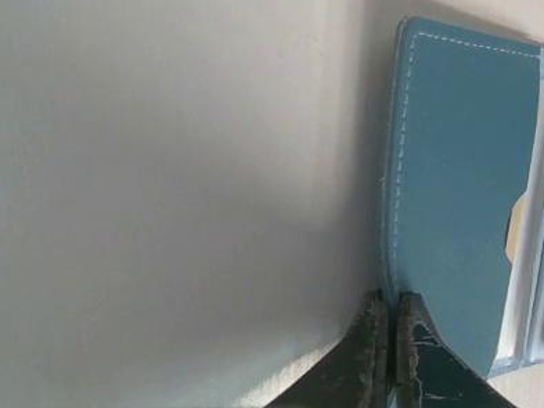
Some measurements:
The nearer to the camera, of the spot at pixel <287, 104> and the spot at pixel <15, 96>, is the spot at pixel <15, 96>.
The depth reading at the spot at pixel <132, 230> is 11.7 cm.
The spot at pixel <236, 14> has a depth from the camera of 11.8 cm.
